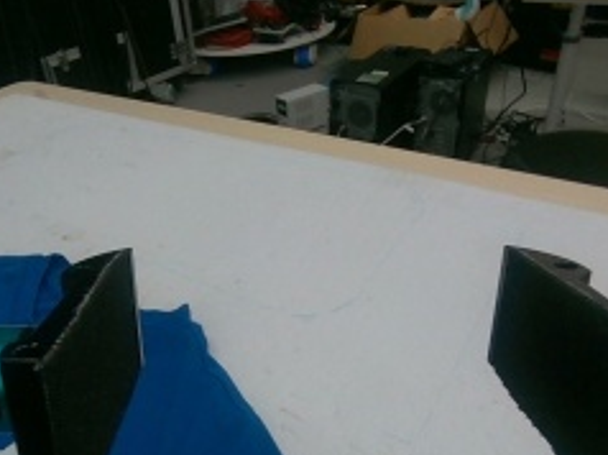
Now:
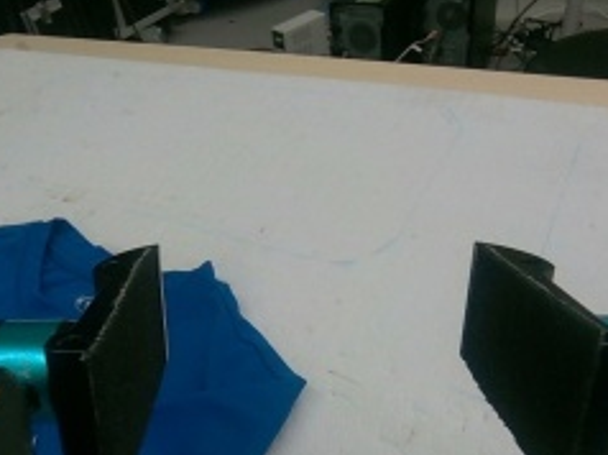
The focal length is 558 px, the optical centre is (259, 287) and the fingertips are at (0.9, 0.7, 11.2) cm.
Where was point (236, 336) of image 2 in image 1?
[203, 370]
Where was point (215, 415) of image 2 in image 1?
[176, 438]
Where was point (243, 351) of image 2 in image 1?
[208, 384]
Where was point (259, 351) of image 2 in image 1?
[222, 384]
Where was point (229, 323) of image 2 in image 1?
[199, 359]
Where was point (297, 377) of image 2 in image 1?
[252, 411]
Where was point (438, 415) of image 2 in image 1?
[369, 454]
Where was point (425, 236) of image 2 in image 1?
[381, 299]
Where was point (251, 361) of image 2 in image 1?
[214, 393]
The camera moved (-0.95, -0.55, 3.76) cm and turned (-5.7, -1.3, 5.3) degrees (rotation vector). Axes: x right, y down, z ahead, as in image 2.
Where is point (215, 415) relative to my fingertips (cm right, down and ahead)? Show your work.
In image 1: (176, 438)
Lens distortion: small
Without the rotation = (176, 438) rotated by (5.7, 1.3, -5.3) degrees = (202, 386)
Disparity in y = 386 - 415 = -29 px
Pixels from centre = 386 - 287 = 99 px
Depth = (focal length * move down - pixels from centre * move ahead) / disparity = (558 * (-0.55) - 99 * 3.76) / (-29) = (-306.9 - 372.24) / (-29) = -679.14 / (-29) = 23.4 cm
Right of the camera = (x - centre x) * depth / focal length = (215 - 259) * 23.4 / 558 = -1.8 cm
Down from the camera = (y - centre y) * depth / focal length = (415 - 287) * 23.4 / 558 = 5.4 cm
From the fingertips = (right, down, depth) - fingertips = (-1.8, 5.4, 23.4) - (0.9, 0.7, 11.2) = (-2.7, 4.7, 12.2) cm
Between the fingers? no
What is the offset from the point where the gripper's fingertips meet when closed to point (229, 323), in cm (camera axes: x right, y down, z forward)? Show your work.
In image 1: (199, 359)
Lens distortion: small
Without the rotation = (199, 359) rotated by (5.7, 1.3, -5.3) degrees = (216, 308)
Disparity in y = 308 - 323 = -15 px
Pixels from centre = 308 - 287 = 21 px
Depth = (focal length * move down - pixels from centre * move ahead) / disparity = (558 * (-0.55) - 21 * 3.76) / (-15) = (-306.9 - 78.96) / (-15) = -385.86 / (-15) = 25.7 cm
Right of the camera = (x - centre x) * depth / focal length = (229 - 259) * 25.7 / 558 = -1.4 cm
Down from the camera = (y - centre y) * depth / focal length = (323 - 287) * 25.7 / 558 = 1.7 cm
From the fingertips = (right, down, depth) - fingertips = (-1.4, 1.7, 25.7) - (0.9, 0.7, 11.2) = (-2.3, 1.0, 14.5) cm
Between the fingers? no
